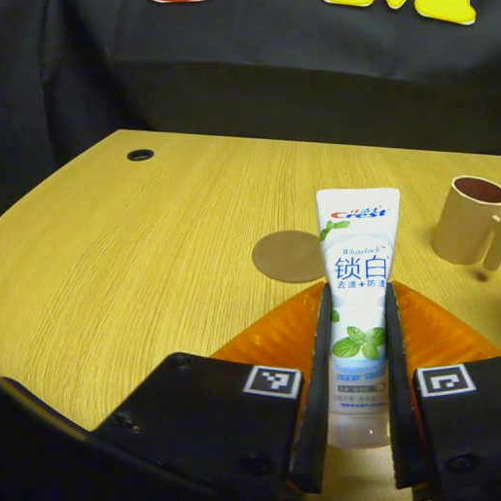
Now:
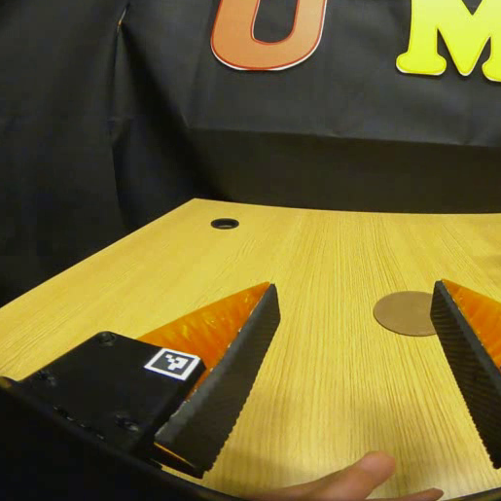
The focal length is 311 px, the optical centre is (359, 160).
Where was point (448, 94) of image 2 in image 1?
[374, 27]
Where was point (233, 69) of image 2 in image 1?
[155, 2]
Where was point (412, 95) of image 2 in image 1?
[335, 26]
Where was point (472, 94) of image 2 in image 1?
[400, 29]
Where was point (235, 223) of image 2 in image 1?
[150, 154]
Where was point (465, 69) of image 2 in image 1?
[395, 2]
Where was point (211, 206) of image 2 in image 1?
[132, 137]
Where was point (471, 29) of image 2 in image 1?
out of view
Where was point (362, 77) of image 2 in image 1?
[284, 7]
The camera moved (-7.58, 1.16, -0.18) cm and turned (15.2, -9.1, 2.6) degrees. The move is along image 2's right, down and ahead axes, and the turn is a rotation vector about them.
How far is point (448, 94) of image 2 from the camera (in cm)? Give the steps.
Same point in image 1: (374, 27)
Lens distortion: too large to triangulate
Depth ≈ 64.4 cm
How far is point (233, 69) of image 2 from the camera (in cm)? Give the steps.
Same point in image 1: (155, 2)
Lens distortion: too large to triangulate
Depth ≈ 59.4 cm
